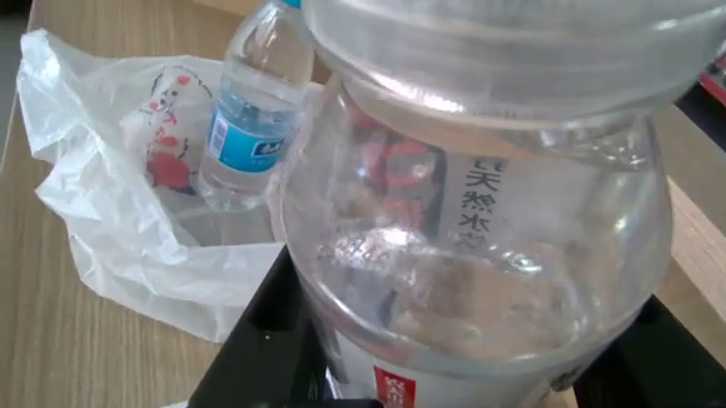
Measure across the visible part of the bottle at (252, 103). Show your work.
True span ≈ 6.2 cm
Opposite edges: (217, 95), (299, 114)
Span in the image = sqrt((299 - 217)^2 + (114 - 95)^2) = 84 px
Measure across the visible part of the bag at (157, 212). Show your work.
True span ≈ 21.9 cm
Opposite edges: (105, 58), (199, 336)
Span in the image = sqrt((199 - 105)^2 + (336 - 58)^2) = 293 px
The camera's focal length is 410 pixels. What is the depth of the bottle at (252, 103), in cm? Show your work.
Distance = focal length * true span / span in the image = 410 * 6.2 / 84 = 30.3 cm
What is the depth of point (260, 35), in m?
0.274
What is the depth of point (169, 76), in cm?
33.3
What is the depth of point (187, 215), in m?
0.351
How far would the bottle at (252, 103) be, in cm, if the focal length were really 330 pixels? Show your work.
Distance = focal length * true span / span in the image = 330 * 6.2 / 84 = 24.4 cm
